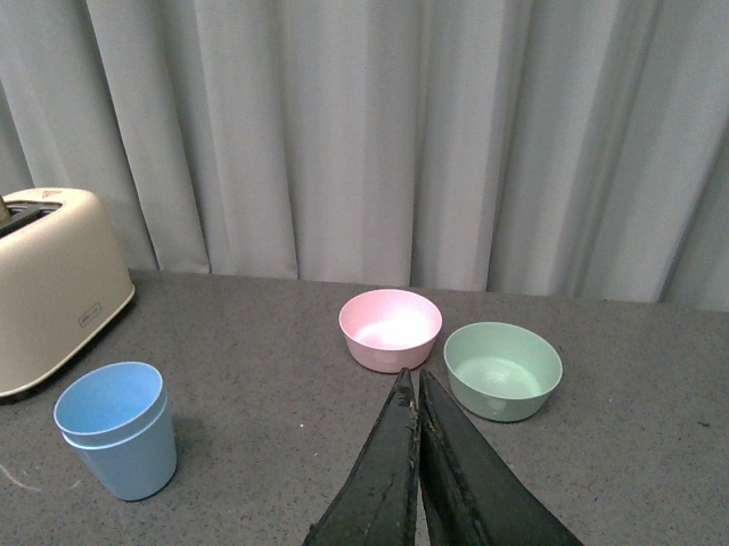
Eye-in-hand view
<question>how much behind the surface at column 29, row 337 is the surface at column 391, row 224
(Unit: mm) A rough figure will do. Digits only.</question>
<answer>158</answer>
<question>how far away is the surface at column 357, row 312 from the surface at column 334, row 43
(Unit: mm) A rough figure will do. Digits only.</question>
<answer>318</answer>
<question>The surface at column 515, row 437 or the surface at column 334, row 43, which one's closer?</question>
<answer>surface at column 515, row 437</answer>
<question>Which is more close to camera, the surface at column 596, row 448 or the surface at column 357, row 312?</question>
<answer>surface at column 596, row 448</answer>
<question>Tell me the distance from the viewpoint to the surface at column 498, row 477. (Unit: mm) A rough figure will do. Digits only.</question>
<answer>68</answer>
